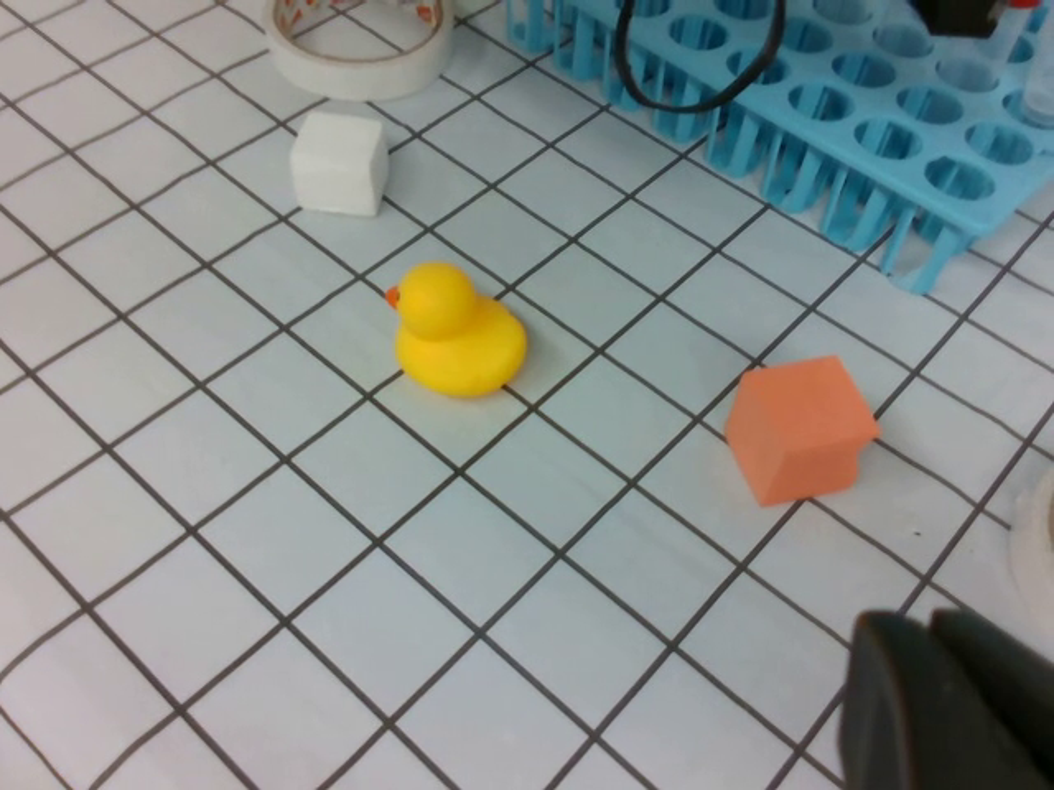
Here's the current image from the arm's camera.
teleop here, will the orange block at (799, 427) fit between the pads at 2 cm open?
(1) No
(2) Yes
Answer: 1
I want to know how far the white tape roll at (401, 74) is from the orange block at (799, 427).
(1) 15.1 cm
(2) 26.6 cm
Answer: 2
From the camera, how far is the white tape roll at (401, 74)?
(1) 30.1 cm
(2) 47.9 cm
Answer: 2
